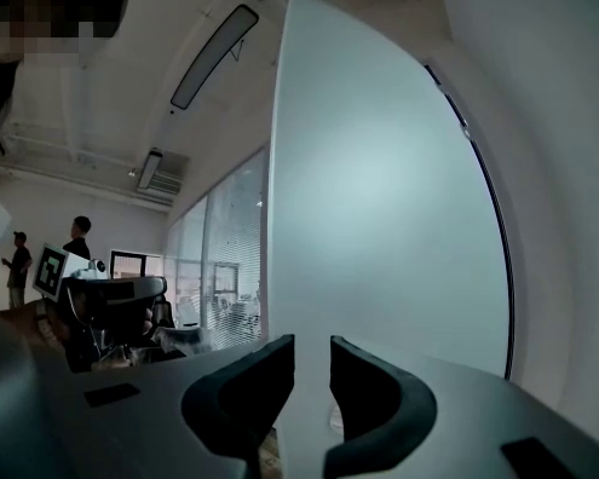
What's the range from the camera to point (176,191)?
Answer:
It's roughly 3.77 metres from the lens.
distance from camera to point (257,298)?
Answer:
About 1.35 metres.
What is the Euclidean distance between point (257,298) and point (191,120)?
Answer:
Estimated: 3.11 metres.
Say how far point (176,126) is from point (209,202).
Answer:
About 1.83 metres apart.
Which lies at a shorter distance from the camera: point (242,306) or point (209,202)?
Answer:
Going with point (242,306).
